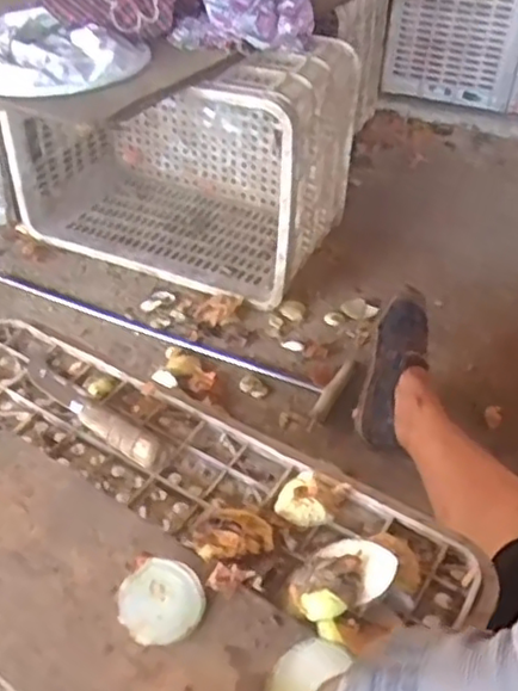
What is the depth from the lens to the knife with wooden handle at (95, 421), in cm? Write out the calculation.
Edges: (27, 368), (160, 461)
Real size across the view ≈ 13.4 cm
Size in the image = sqrt((160 - 27)^2 + (461 - 368)^2) = 162 px
Focal length ≈ 740 px
Distance = focal length * real size / size in the image = 740 * 13.4 / 162 = 61.2 cm
